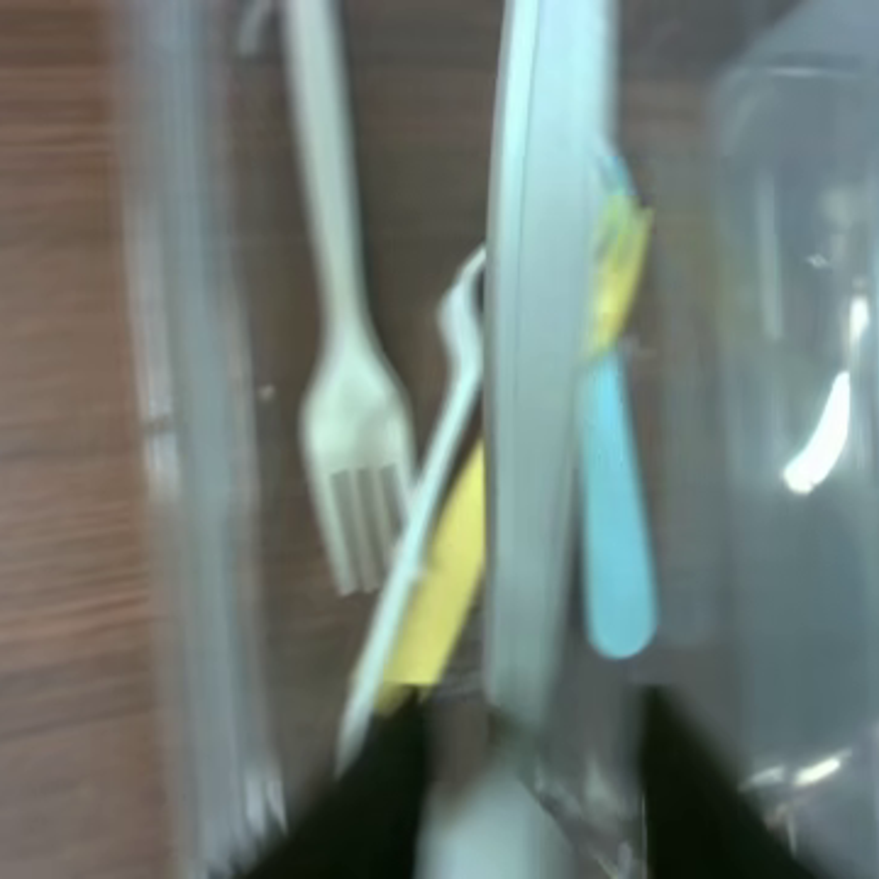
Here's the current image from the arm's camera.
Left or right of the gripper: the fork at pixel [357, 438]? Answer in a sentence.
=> The answer is left.
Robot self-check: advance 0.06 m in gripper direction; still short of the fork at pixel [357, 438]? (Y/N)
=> Y
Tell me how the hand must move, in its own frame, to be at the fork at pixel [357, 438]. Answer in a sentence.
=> It's 0.049 m to the left, 0.022 m down and 0.124 m forward.
